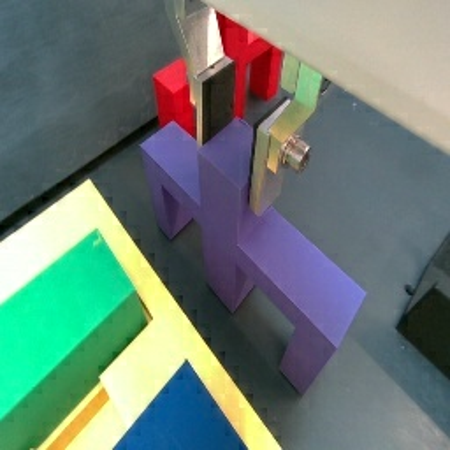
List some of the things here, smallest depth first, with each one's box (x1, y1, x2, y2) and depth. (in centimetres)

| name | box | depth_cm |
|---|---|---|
| blue block | [114, 362, 246, 450] | 10.4 |
| green block | [0, 230, 146, 450] | 11.9 |
| red block | [153, 58, 195, 137] | 23.3 |
| red block | [218, 14, 281, 118] | 26.2 |

